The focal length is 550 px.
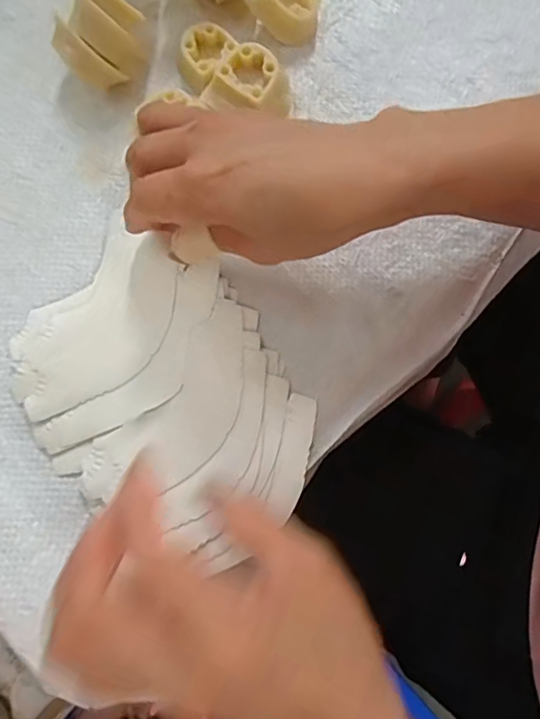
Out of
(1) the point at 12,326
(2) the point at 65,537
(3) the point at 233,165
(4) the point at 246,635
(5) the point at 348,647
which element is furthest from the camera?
(1) the point at 12,326

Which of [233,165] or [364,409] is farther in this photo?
[364,409]

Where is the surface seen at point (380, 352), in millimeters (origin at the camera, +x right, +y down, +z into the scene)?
(62, -3, 296)

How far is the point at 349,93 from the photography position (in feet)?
1.09

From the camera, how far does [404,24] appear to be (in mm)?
341

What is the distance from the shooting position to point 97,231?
1.042 ft

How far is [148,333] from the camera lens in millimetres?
293

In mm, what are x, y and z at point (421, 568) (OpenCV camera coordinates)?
(116, 159, 407)

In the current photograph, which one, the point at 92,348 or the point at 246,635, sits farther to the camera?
the point at 92,348

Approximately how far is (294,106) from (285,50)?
0.04 metres

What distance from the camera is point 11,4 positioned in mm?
358

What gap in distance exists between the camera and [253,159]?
21.9cm

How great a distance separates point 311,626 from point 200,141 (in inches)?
7.57

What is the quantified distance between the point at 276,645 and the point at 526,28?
37.6 centimetres

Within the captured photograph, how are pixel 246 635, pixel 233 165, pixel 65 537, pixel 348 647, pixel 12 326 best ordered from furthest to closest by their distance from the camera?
pixel 12 326, pixel 65 537, pixel 233 165, pixel 348 647, pixel 246 635

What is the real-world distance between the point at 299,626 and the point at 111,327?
0.18 metres

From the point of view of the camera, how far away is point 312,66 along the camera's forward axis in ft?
1.10

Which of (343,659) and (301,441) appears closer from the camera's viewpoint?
(343,659)

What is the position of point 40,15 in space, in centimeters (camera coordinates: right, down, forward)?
(-14.1, -21.4, 35.2)

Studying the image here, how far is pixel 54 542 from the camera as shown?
28.0 centimetres

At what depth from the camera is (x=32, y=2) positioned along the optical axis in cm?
35.5

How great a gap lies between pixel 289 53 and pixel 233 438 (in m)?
0.24

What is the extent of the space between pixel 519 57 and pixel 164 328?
0.904 feet
